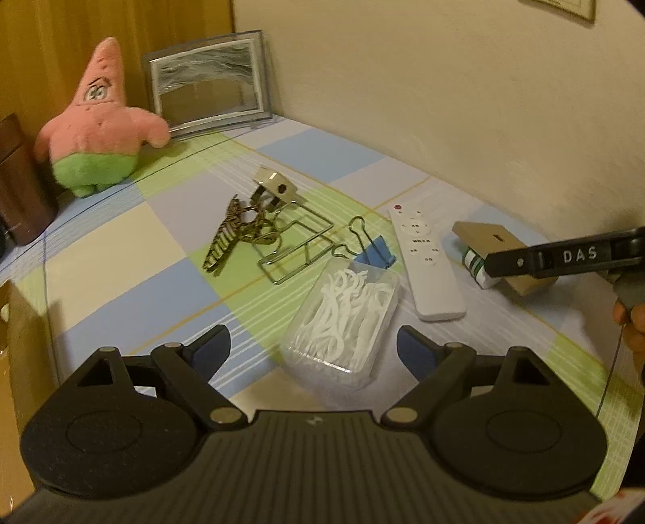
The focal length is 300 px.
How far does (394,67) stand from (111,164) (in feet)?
1.326

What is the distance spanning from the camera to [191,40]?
16.77 inches

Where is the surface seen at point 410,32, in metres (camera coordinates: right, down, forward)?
(0.111, -0.258, 0.266)

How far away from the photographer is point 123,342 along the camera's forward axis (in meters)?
0.203

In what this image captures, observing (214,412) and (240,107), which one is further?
(240,107)

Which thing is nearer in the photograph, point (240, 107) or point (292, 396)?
point (292, 396)

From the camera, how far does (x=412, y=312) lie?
0.217 m

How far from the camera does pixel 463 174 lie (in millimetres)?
326

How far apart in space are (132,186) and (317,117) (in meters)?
0.311

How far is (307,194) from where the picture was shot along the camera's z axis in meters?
0.330

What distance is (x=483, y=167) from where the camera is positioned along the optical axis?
11.78 inches

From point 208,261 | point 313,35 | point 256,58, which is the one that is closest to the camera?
point 208,261

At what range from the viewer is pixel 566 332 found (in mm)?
185

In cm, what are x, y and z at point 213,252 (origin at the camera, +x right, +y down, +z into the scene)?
(-9.0, -0.2, 26.1)

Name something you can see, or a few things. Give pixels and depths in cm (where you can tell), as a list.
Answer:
- white remote (423, 258): 23.2 cm
- brown canister (18, 190)
- pink star plush (97, 133): 30.9 cm
- cardboard box (20, 363)

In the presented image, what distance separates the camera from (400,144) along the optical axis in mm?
376

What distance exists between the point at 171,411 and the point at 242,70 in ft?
1.711

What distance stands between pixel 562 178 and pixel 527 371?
10.62 inches
